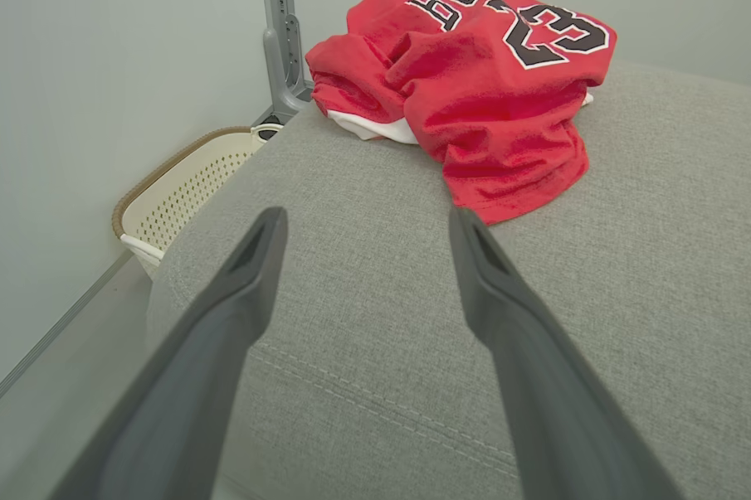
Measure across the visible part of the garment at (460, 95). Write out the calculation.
Physical span ≈ 23.9 cm
Edges: (311, 49), (577, 131)
Apparent span = √((577 - 311)² + (131 - 49)²) = 278 px
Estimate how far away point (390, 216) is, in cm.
27.3
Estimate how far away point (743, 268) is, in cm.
23.3
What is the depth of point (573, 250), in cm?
24.8
